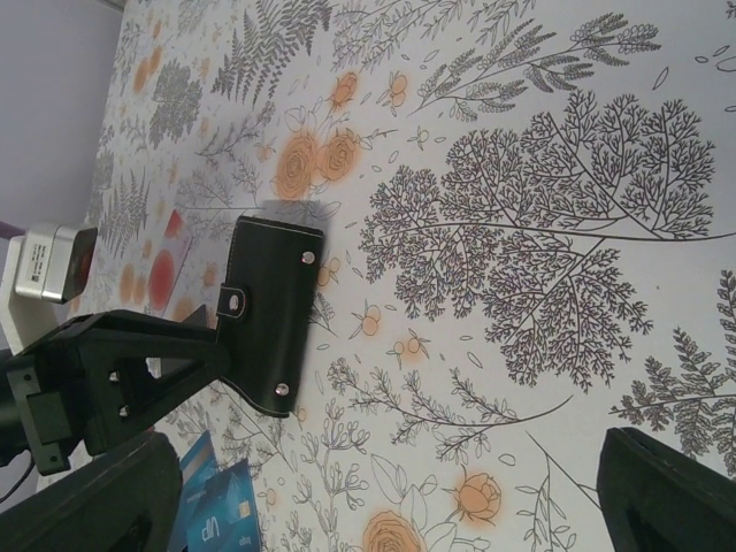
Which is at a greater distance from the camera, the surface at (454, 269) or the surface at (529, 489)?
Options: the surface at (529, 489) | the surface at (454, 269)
the surface at (454, 269)
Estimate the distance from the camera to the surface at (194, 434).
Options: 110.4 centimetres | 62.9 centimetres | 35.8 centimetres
35.8 centimetres
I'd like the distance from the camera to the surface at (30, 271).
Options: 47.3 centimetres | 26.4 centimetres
26.4 centimetres
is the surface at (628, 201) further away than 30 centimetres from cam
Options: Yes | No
No
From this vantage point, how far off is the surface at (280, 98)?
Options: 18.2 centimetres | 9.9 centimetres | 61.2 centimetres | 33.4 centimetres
33.4 centimetres
